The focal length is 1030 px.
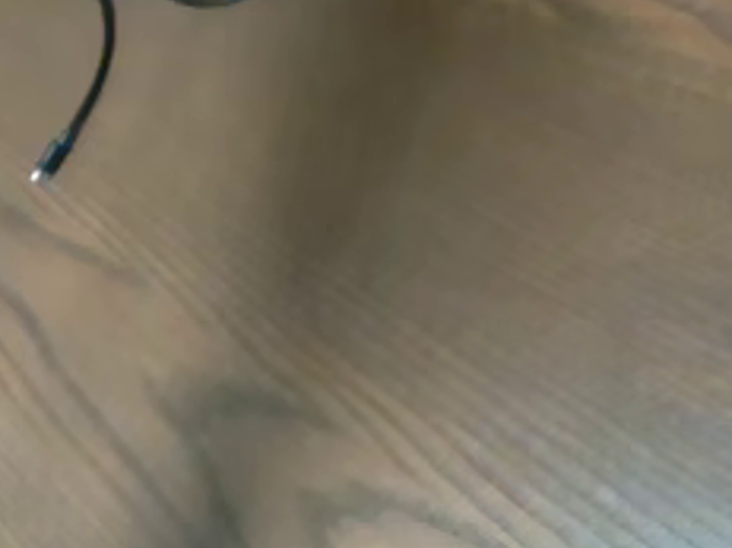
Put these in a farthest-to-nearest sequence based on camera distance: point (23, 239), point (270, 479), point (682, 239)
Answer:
point (23, 239) > point (270, 479) > point (682, 239)

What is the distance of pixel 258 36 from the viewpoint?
1.635 feet

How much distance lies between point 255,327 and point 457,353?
108mm

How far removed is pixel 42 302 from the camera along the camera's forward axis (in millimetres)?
559

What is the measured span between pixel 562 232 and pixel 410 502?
0.114 metres

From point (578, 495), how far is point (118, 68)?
356 millimetres

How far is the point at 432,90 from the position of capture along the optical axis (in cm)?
42.2

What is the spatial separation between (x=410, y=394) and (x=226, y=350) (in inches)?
4.11

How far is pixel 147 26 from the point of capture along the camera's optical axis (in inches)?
21.91

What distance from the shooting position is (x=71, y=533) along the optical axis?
500 mm

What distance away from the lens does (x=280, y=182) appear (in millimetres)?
465

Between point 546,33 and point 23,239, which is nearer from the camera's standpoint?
point 546,33

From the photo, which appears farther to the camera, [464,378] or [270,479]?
[270,479]

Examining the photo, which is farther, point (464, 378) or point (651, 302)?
point (464, 378)

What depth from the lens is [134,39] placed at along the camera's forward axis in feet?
1.846

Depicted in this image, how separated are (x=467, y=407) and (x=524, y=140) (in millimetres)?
102

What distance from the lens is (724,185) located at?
33.3 cm

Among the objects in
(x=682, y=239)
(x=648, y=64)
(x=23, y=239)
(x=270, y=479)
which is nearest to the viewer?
(x=682, y=239)

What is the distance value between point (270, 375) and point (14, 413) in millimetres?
185

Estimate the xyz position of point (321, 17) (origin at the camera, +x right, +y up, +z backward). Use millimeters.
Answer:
(-19, 118, -474)

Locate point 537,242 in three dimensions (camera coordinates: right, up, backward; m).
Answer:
(0.063, 0.012, -0.373)

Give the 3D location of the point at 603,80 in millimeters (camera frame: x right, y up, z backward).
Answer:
(87, 70, -371)

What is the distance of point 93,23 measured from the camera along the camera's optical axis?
0.591m
